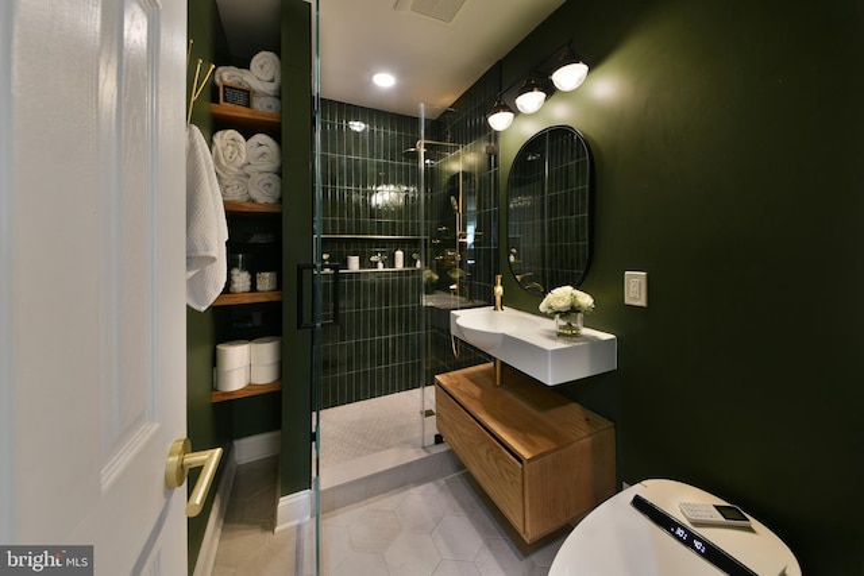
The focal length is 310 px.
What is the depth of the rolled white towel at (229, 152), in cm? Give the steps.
Opposite edges: (229, 129), (229, 176)
True size ≈ 23.1 cm
Size in pixels = 176 - 129 = 47 px
Distance from the camera = focal length · true size / size in pixels = 310 · 23.1 / 47 = 152.4 cm
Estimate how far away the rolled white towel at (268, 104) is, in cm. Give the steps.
Opposite edges: (252, 101), (281, 105)
True size ≈ 15.1 cm
Size in pixels = √((281 - 252)² + (105 - 101)²) = 29 px
Distance from the camera = focal length · true size / size in pixels = 310 · 15.1 / 29 = 161.4 cm
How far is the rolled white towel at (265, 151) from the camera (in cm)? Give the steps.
Opposite edges: (262, 133), (262, 172)
True size ≈ 20.1 cm
Size in pixels = 172 - 133 = 39 px
Distance from the camera = focal length · true size / size in pixels = 310 · 20.1 / 39 = 159.8 cm
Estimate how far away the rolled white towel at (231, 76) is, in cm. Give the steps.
Opposite edges: (214, 79), (247, 82)
True size ≈ 16.7 cm
Size in pixels = √((247 - 214)² + (82 - 79)²) = 33 px
Distance from the camera = focal length · true size / size in pixels = 310 · 16.7 / 33 = 156.9 cm
